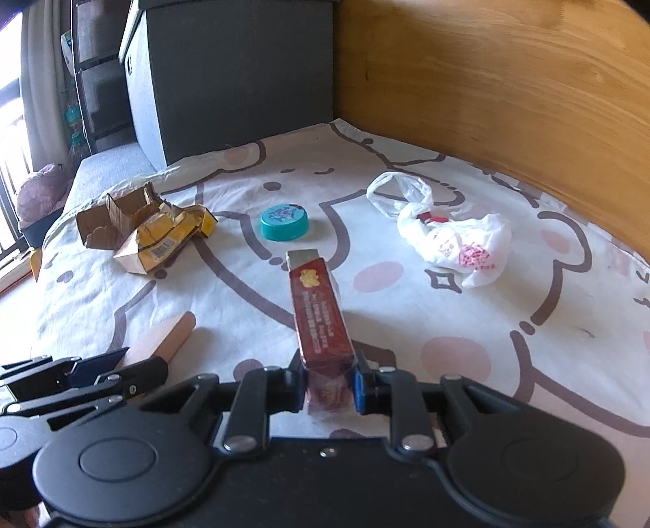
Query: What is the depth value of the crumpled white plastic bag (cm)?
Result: about 19.5 centimeters
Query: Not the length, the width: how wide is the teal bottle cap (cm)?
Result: about 4.8 centimeters
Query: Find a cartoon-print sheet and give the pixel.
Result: (406, 325)
